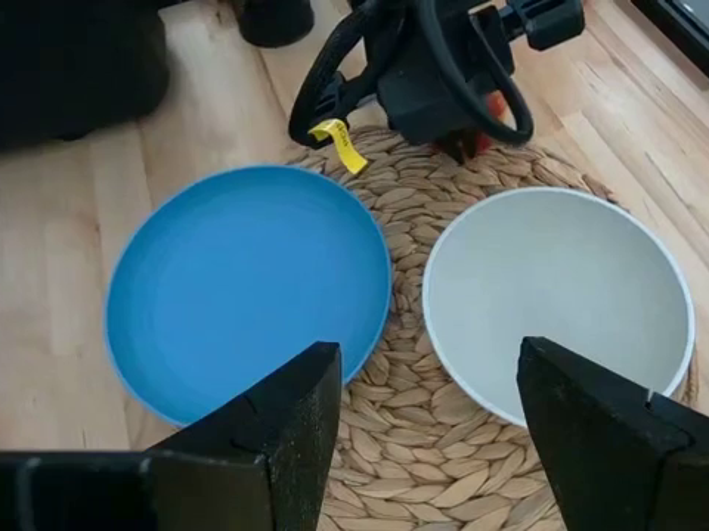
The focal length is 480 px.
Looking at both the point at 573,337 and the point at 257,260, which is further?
the point at 257,260

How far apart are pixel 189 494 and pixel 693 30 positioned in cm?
58.9

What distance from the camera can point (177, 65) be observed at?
1.668ft

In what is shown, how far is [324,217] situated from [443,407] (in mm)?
163

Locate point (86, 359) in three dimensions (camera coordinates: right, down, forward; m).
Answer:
(-0.197, 0.069, 0.366)

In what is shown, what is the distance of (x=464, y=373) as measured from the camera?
0.254m

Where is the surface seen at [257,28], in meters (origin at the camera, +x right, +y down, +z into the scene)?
(-0.100, -0.248, 0.508)

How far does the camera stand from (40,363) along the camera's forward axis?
36.9 centimetres

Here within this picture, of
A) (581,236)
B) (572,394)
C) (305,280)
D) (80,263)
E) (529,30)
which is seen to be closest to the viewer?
(572,394)

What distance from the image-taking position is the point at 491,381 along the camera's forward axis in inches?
10.51

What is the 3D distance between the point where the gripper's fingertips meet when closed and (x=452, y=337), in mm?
178

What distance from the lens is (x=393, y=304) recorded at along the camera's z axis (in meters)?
0.346

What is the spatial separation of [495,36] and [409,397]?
227 mm

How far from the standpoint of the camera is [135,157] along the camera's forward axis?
45.5 centimetres

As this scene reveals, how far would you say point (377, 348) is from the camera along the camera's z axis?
0.331 meters

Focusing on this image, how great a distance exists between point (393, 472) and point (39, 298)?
0.309 meters

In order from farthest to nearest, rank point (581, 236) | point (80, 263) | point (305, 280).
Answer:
point (80, 263), point (305, 280), point (581, 236)

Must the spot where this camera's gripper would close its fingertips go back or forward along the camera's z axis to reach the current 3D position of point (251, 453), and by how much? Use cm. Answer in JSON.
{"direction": "back", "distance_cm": 4.9}

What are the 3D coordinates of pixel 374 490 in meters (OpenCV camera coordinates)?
(0.013, 0.138, 0.292)

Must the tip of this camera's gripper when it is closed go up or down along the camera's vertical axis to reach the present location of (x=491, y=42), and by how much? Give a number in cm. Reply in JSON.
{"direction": "up", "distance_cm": 14.6}

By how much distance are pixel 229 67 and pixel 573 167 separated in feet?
1.152

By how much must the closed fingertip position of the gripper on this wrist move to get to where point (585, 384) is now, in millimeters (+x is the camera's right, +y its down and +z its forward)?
(20, 0, -31)

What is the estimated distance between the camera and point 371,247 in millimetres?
340

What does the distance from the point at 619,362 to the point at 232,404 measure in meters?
0.264

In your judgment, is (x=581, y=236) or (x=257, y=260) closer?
(x=581, y=236)

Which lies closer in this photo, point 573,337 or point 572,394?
point 572,394

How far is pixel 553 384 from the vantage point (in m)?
0.087
